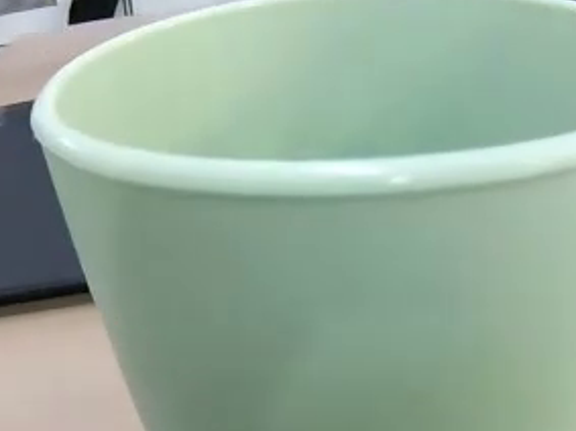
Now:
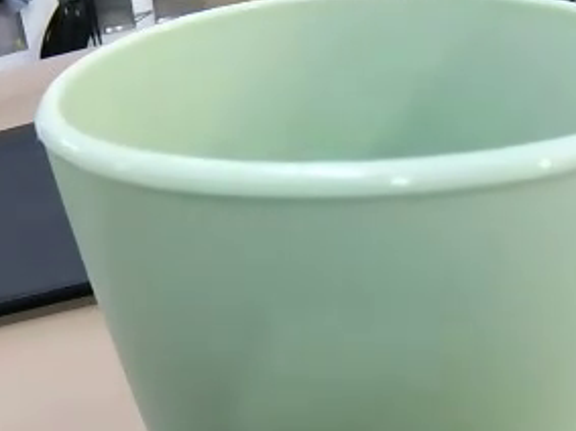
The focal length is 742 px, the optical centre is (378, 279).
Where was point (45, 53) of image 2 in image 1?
[74, 15]
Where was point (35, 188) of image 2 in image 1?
hidden
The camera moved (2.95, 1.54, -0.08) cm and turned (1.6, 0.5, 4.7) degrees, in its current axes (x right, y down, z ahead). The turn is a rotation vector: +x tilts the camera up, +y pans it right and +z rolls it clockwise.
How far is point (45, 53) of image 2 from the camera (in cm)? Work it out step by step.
Same point in image 1: (74, 15)
Lens distortion: too large to triangulate
Depth by eye ~ 349.7 cm
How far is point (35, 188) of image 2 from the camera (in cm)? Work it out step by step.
Same point in image 1: hidden, so can't triangulate
Depth by eye ~ 51.4 cm
